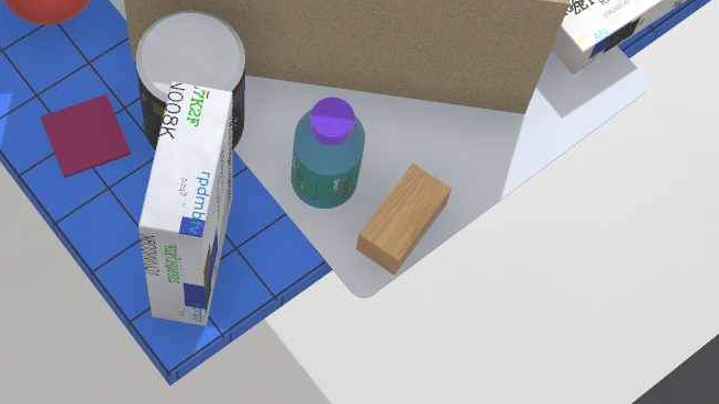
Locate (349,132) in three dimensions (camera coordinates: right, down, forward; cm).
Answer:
(-0.7, -4.7, 105.3)

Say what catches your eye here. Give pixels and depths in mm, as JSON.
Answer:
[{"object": "block", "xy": [402, 219], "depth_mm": 1110}, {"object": "bottle", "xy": [327, 154], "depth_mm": 1066}, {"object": "box", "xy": [188, 203], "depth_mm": 946}]

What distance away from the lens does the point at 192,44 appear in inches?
41.78

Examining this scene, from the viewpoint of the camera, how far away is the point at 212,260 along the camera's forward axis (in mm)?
1056

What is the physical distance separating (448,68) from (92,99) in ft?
0.867

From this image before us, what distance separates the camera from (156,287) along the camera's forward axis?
103.9 cm

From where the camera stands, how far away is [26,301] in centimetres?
182.3

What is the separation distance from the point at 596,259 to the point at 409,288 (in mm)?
233

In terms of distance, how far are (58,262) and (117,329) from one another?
0.109 m

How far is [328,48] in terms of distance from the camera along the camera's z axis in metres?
1.123

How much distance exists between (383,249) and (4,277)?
2.795 feet

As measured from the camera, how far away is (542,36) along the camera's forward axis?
1.071 metres

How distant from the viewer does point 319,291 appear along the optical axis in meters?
1.854

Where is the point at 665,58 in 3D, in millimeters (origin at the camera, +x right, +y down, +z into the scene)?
(395, -185, 2009)

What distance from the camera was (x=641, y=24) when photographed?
3.953 ft
